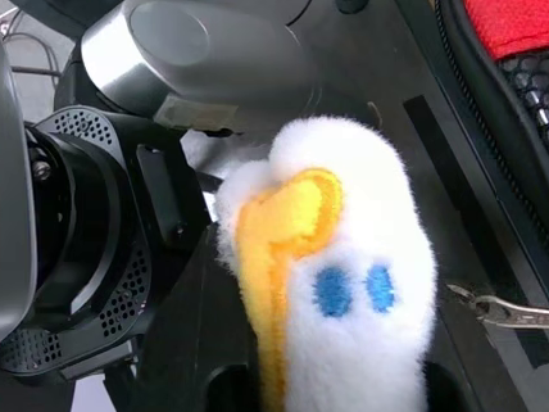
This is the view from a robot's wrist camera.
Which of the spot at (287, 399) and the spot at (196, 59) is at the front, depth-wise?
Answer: spot at (287, 399)
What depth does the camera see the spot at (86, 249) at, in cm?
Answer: 15.1
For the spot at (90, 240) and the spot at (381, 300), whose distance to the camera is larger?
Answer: spot at (90, 240)
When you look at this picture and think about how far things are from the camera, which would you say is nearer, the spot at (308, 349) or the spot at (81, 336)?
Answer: spot at (308, 349)
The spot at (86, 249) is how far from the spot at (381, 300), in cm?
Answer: 11.4
